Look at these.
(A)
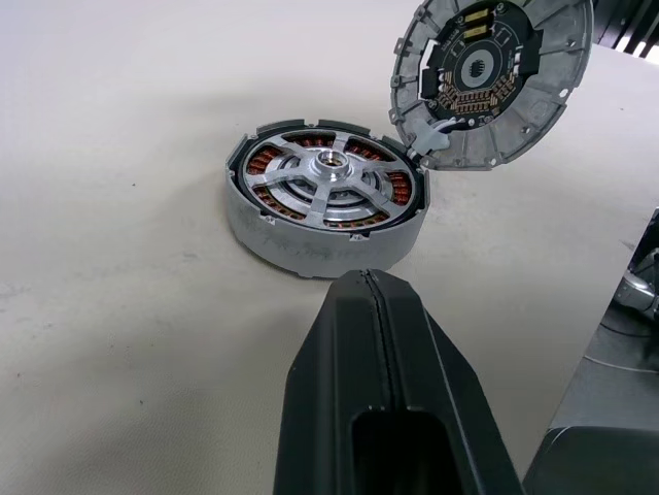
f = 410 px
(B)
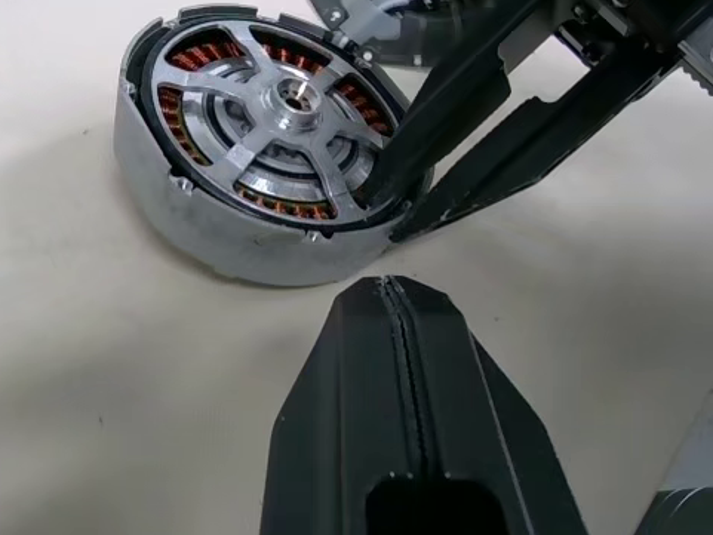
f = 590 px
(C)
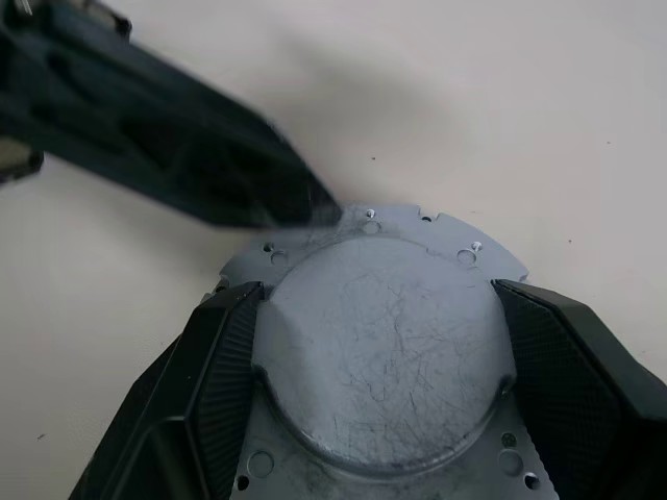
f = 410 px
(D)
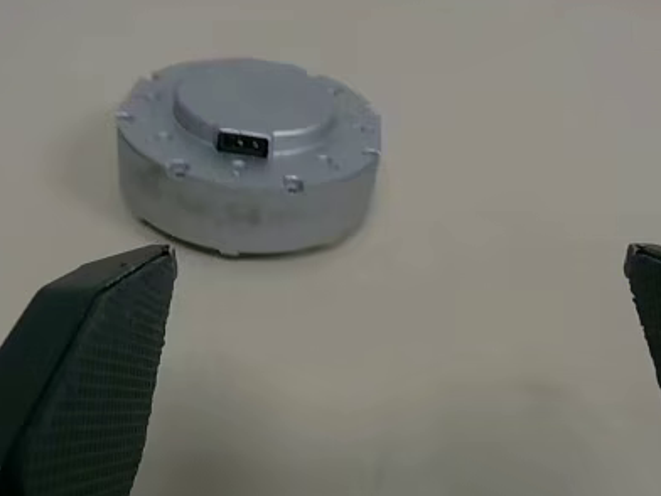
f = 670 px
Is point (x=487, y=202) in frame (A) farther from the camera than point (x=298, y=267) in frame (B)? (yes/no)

yes

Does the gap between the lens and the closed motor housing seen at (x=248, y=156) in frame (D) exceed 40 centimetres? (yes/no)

no

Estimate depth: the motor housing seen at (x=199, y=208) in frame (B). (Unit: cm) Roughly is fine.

14

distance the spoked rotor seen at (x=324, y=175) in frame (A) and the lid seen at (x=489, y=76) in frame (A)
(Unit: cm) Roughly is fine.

8

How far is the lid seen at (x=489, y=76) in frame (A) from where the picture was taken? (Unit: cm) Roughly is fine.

16

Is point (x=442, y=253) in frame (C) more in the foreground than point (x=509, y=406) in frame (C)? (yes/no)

no

